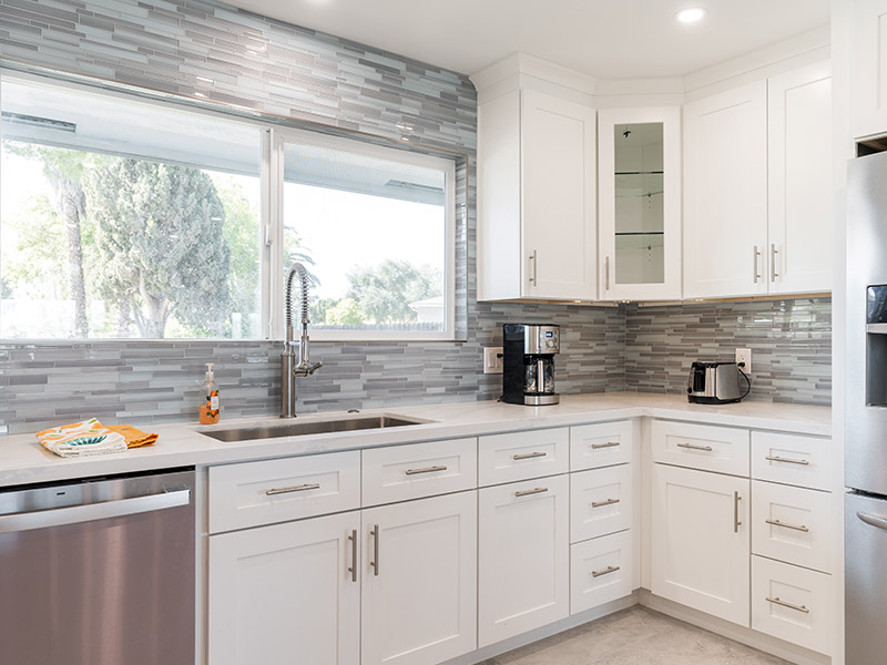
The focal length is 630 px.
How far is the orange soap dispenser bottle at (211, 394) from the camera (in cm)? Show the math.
Opposite edges: (209, 362), (209, 424)
True size ≈ 21.1 cm
Apparent size = 424 − 362 = 62 px
Distance = focal length × true size / apparent size = 630 × 21.1 / 62 = 214.4 cm
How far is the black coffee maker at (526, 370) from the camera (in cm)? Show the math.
Opposite edges: (530, 324), (531, 406)
True size ≈ 35.9 cm
Apparent size = √((531 − 530)² + (406 − 324)²) = 82 px
Distance = focal length × true size / apparent size = 630 × 35.9 / 82 = 275.8 cm
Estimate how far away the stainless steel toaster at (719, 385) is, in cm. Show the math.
Opposite edges: (687, 382), (751, 382)
True size ≈ 28.4 cm
Apparent size = 751 − 687 = 64 px
Distance = focal length × true size / apparent size = 630 × 28.4 / 64 = 279.6 cm
